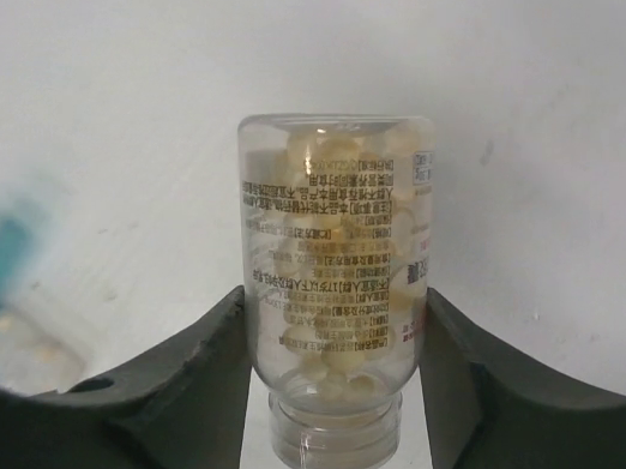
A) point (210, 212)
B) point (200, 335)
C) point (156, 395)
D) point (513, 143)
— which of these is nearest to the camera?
point (156, 395)

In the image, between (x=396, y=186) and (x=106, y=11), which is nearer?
(x=396, y=186)

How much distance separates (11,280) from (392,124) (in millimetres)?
240

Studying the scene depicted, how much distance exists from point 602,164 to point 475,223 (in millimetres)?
66

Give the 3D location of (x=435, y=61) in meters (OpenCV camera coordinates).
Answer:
(0.060, -0.084, 0.223)

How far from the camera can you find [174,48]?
240 mm

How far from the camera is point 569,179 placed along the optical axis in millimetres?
217

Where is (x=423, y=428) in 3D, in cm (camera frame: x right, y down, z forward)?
(5.6, 9.8, 23.1)

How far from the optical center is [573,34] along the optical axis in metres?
0.214

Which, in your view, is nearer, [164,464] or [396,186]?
[164,464]

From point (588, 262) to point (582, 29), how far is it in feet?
0.365

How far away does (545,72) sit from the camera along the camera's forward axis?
0.217m

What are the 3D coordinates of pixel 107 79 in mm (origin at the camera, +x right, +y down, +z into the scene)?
(-105, -79, 245)

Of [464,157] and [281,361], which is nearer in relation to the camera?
[281,361]

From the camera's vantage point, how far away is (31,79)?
250 mm

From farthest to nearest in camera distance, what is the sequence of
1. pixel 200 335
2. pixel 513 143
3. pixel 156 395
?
pixel 513 143 → pixel 200 335 → pixel 156 395

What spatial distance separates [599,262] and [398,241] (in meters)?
0.162

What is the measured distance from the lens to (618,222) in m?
0.214

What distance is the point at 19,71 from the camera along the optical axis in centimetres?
25.1

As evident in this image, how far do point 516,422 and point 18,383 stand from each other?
0.272 meters

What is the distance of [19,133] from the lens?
0.252 meters

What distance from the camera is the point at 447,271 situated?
226mm
